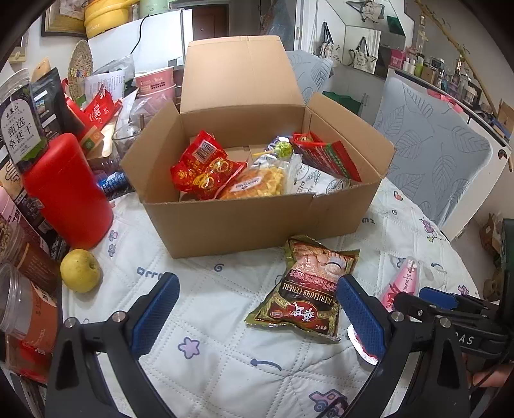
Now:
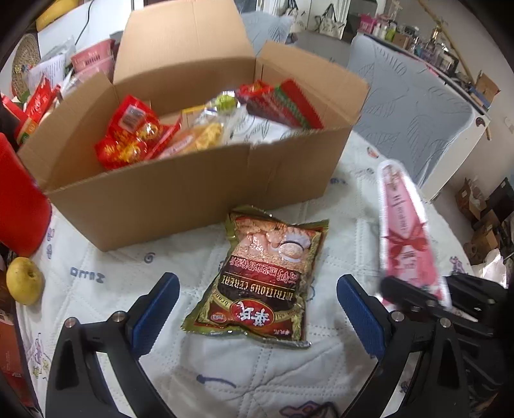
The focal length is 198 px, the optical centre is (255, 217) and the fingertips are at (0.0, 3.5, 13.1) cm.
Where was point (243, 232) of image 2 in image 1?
[300, 254]
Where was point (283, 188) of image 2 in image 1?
[328, 224]
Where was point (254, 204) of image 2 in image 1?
[308, 234]
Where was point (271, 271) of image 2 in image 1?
[319, 281]
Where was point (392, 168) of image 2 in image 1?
[413, 210]
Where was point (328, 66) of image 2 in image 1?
[366, 127]
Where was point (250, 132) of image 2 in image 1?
[305, 179]
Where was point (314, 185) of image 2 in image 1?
[351, 222]
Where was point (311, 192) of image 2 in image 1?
[348, 228]
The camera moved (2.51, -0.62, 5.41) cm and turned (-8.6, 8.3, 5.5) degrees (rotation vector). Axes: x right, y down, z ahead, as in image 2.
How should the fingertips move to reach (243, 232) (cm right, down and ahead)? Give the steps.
Match in image 1: (300, 254)
Lens distortion: too large to triangulate
Estimated depth ≈ 12.7 cm
Right of the camera = (x - centre x) × depth / focal length = (243 - 255) × 12.7 / 198 = -0.8 cm
Down from the camera = (y - centre y) × depth / focal length = (232 - 217) × 12.7 / 198 = 1.0 cm
Offset = (right, down, depth) - fingertips = (-0.8, 1.0, 12.7) - (0.0, 3.5, 13.1) = (-0.8, -2.5, -0.4) cm
Between the fingers? no
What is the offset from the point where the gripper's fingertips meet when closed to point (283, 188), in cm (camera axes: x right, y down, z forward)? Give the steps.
Match in image 1: (328, 224)
Lens distortion: too large to triangulate
Estimated depth ≈ 15.3 cm
Right of the camera = (x - centre x) × depth / focal length = (283 - 255) × 15.3 / 198 = 2.2 cm
Down from the camera = (y - centre y) × depth / focal length = (188 - 217) × 15.3 / 198 = -2.2 cm
Offset = (right, down, depth) - fingertips = (2.2, -2.2, 15.3) - (0.0, 3.5, 13.1) = (2.2, -5.7, 2.2) cm
Between the fingers? no
